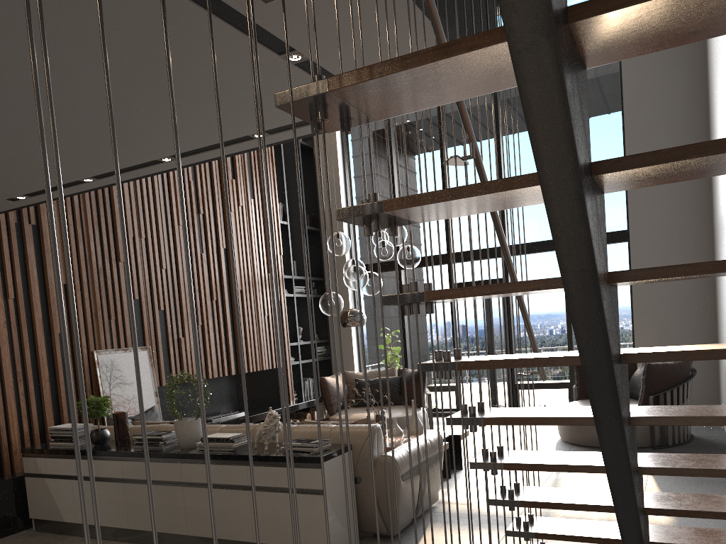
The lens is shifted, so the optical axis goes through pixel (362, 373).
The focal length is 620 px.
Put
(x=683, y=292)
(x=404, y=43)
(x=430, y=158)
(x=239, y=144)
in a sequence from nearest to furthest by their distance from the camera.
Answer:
(x=404, y=43)
(x=239, y=144)
(x=683, y=292)
(x=430, y=158)

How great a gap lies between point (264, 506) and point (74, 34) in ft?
9.06

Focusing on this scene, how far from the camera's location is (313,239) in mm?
10370

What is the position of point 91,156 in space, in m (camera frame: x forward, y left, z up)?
(3.83, 1.68, 1.34)

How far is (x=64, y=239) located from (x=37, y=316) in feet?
17.4

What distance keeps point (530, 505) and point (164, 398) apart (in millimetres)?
5158

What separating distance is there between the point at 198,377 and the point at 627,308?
857cm

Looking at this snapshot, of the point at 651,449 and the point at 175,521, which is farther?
the point at 651,449

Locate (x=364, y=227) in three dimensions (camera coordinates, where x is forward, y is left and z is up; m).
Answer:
(1.69, 0.00, 0.40)

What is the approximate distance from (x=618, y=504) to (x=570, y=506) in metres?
0.46

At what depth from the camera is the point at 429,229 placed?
212cm

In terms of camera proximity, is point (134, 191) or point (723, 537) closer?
point (723, 537)

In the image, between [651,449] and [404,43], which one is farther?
[651,449]

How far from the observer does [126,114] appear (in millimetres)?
3180

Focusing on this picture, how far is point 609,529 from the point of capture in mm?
2876

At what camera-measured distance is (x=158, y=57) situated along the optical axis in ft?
8.45

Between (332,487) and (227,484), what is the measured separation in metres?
0.76

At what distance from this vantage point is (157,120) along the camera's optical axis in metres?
3.29

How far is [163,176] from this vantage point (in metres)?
6.97

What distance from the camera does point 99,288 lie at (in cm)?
617

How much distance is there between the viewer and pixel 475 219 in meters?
9.42

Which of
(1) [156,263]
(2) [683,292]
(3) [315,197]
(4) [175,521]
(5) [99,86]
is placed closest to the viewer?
(5) [99,86]

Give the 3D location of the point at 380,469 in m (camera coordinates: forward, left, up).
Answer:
(4.09, -0.11, -0.64)
